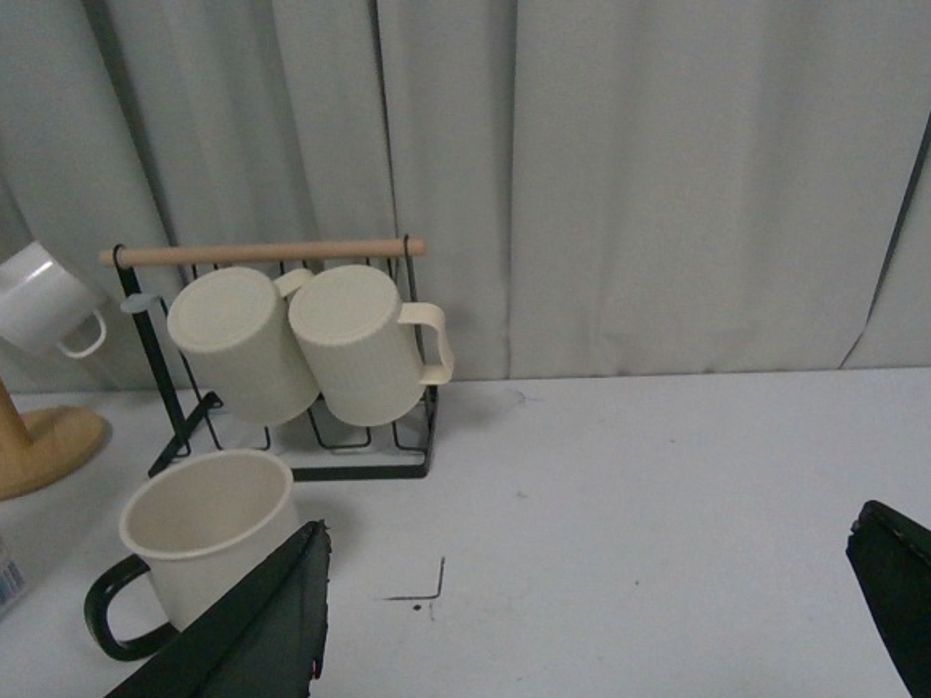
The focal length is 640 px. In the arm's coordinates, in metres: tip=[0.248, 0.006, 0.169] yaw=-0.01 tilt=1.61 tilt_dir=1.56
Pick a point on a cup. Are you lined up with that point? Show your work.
Cup: at (198, 526)
Going straight down, the gripper lands: below the image
Offset right in the image ~ -0.218 m
Offset up in the image ~ 0.244 m
Image right, in the arm's axes = (cos(yaw), sin(yaw)) = (cos(-0.01), sin(-0.01)) = (1.000, -0.010)
Image up, in the arm's axes = (-sin(yaw), cos(yaw)) = (0.010, 1.000)
Move = offset right * image right + offset up * image up = -0.218 * (1.000, -0.010) + 0.244 * (0.010, 1.000) = (-0.216, 0.246) m
Goal = tip + move = (0.248, 0.006) + (-0.216, 0.246) = (0.032, 0.252) m
Length of the move = sqrt((-0.216)**2 + 0.246**2) = 0.327 m
Lined up (within 0.02 m)? 0.327 >= 0.02, so no
